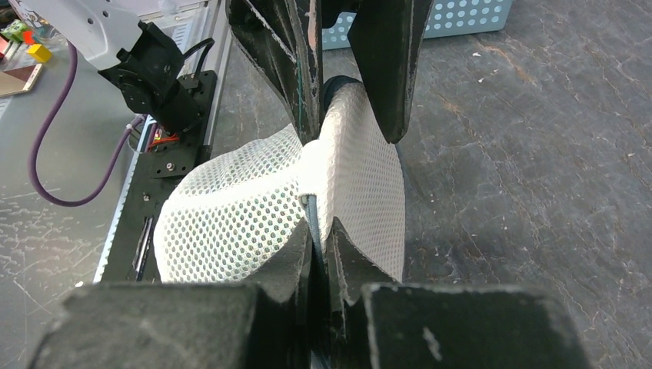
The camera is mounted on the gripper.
Looking through the camera, the spot at pixel [360, 264] is about 9.0 centimetres away.
Measured point to point, the spot at pixel [343, 97] and the spot at pixel [33, 201] are 58.7 centimetres apart.
The distance between the camera and the spot at pixel [358, 267] comes out to 8.8 centimetres.
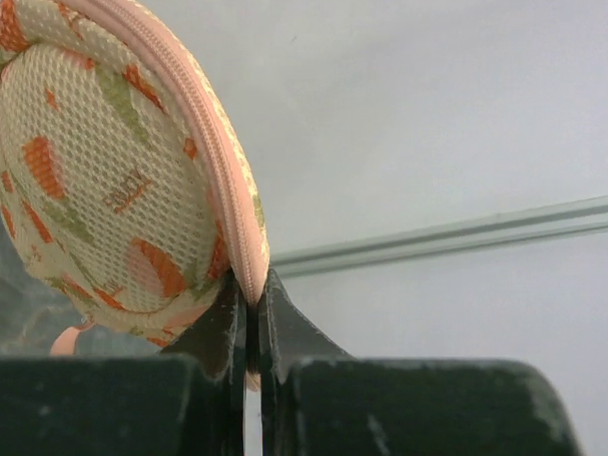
Looking through the camera, the spot at pixel [557, 233] is about 51.4 centimetres away.
Measured point to point, the spot at pixel [62, 102] and the spot at pixel [557, 233] are 53.2 centimetres apart.
The distance between the camera and the spot at pixel [62, 102] comes out to 11.6 centimetres.
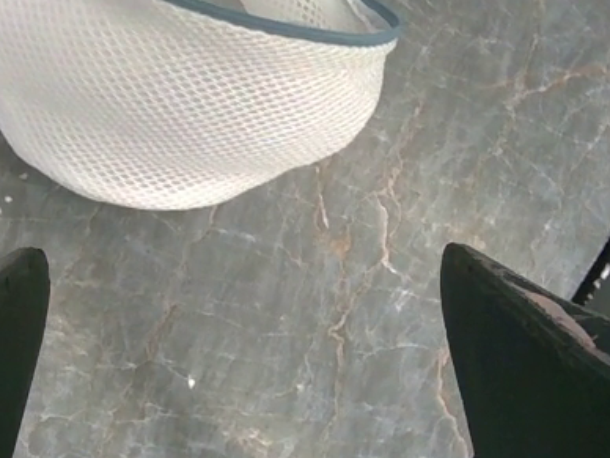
Looking through the camera, the spot at pixel [521, 362] is about 10.9 centimetres away.
Measured point to point, the spot at pixel [203, 134] and the spot at pixel [450, 211] are 18.0 centimetres apart.
The distance between the camera and the spot at pixel [29, 156] comes out to 28.6 centimetres.
